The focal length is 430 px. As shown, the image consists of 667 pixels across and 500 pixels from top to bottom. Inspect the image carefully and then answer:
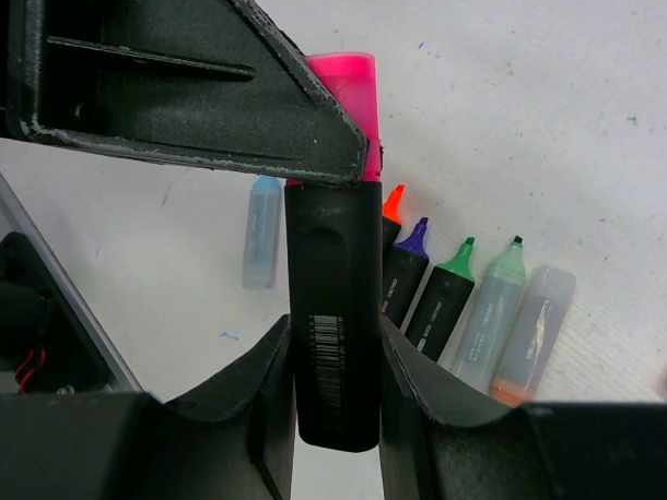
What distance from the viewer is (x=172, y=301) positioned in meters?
0.351

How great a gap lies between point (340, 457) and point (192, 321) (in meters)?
0.154

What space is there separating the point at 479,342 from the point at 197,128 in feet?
0.678

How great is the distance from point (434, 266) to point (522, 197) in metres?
0.073

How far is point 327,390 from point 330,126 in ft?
0.230

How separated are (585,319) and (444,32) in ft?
0.770

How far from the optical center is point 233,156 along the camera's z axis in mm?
106

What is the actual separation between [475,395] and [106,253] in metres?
0.387

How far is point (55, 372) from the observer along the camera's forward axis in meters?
0.357

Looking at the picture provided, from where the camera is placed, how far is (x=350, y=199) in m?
0.111

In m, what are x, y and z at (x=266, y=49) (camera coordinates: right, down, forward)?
(-0.016, -0.048, 0.104)

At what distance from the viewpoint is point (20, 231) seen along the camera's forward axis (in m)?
0.430

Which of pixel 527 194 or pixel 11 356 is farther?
pixel 11 356

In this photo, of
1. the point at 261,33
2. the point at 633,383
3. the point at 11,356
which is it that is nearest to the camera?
the point at 261,33

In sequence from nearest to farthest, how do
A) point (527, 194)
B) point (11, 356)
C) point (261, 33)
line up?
point (261, 33), point (527, 194), point (11, 356)

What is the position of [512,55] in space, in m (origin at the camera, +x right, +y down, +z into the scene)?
(0.129, -0.141, 0.309)

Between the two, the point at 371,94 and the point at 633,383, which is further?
the point at 633,383

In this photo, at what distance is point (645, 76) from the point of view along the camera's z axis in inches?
10.77

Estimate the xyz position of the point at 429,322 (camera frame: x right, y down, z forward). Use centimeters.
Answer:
(5.9, 4.5, 26.5)

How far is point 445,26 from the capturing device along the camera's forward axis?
33.4 cm

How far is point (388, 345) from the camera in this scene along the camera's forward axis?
11.2 cm

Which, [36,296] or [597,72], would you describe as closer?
[597,72]

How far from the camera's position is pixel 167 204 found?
38.1 centimetres
